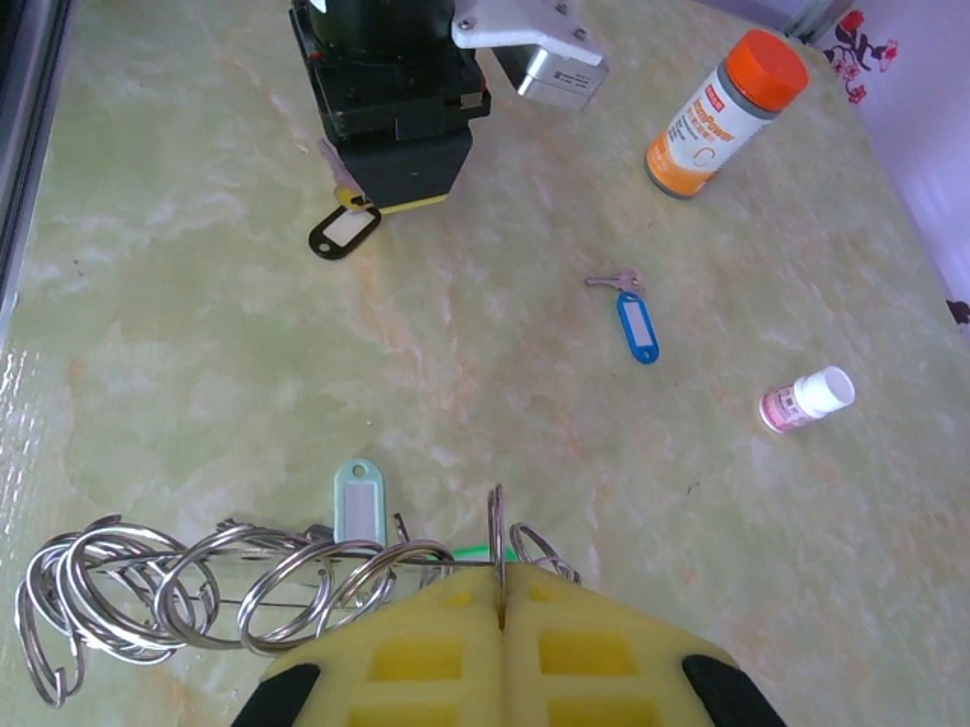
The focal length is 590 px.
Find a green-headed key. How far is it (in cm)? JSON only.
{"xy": [359, 500], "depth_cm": 26.2}
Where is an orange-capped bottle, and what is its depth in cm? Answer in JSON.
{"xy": [722, 114], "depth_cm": 38.5}
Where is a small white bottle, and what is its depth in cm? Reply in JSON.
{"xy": [804, 402], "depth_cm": 36.0}
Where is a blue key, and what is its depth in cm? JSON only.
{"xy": [638, 326], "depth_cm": 37.1}
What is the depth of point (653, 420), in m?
0.35
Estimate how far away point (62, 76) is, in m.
0.29
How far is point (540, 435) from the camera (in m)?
0.32
